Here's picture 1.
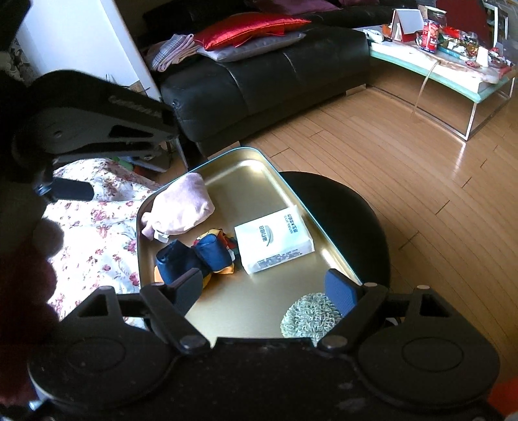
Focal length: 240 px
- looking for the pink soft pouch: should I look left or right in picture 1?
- Left.
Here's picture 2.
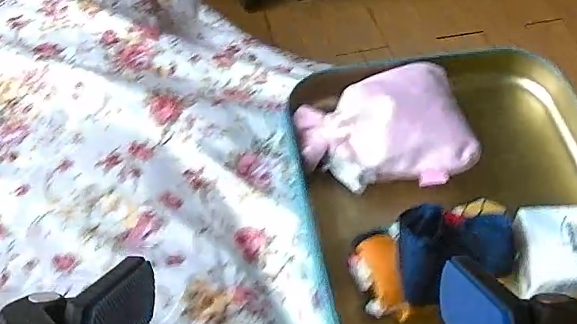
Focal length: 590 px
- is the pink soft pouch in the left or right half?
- Right.
